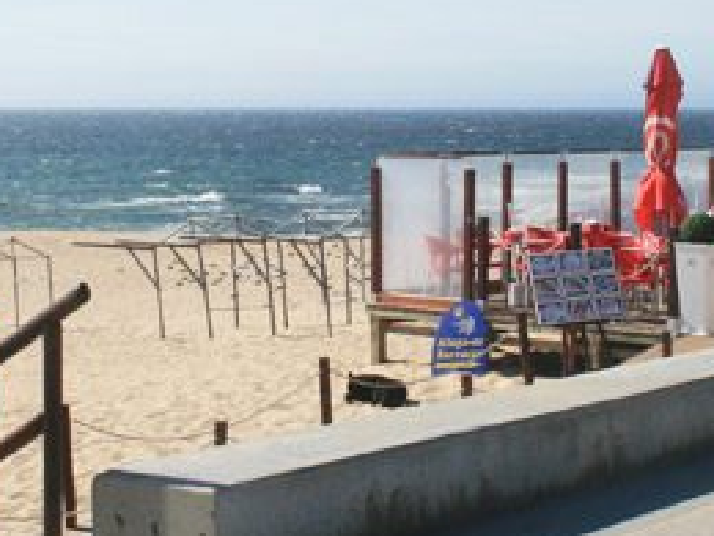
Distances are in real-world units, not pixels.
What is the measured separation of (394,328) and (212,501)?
12.2 m

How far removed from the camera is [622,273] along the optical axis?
15.6m

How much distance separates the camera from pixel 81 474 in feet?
39.9

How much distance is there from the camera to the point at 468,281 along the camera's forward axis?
15.3m

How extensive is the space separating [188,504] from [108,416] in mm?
10540

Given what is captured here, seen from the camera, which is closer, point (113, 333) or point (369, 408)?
point (369, 408)

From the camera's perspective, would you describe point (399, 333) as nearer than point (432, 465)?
No

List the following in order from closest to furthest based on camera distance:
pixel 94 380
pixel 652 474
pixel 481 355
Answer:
1. pixel 652 474
2. pixel 481 355
3. pixel 94 380

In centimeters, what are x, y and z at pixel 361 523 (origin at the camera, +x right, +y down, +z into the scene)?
(1, 77, 509)

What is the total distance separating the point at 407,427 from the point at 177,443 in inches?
321

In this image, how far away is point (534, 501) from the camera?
18.9 feet

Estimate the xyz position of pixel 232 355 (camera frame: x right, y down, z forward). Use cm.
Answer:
(-140, 99, 1900)

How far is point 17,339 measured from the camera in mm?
5200

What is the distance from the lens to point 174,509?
470 centimetres

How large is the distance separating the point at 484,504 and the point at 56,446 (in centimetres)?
141

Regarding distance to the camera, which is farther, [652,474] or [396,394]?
[396,394]

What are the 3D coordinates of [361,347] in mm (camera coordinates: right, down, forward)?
(48, 887, 18796)

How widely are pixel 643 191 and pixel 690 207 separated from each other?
11.9 feet

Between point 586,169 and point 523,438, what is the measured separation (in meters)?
12.4

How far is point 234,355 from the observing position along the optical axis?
19.0 m

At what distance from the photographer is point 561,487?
5.86 m

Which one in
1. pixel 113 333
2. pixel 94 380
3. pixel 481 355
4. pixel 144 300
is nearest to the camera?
pixel 481 355

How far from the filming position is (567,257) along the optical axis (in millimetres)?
12542
